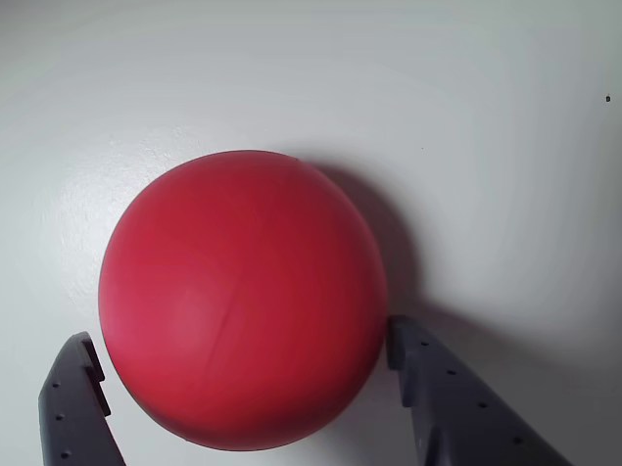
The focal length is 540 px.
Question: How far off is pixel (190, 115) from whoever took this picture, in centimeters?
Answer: Roughly 13.2 centimeters from the viewpoint.

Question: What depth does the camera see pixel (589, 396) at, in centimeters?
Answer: It's 12.3 centimeters away.

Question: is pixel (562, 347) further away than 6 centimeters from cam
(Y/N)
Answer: Y

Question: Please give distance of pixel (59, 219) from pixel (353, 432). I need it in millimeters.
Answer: Somewhere around 99 millimeters.

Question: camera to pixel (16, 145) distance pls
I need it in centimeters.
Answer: 13.6 centimeters.

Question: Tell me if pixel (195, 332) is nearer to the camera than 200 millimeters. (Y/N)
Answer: Y

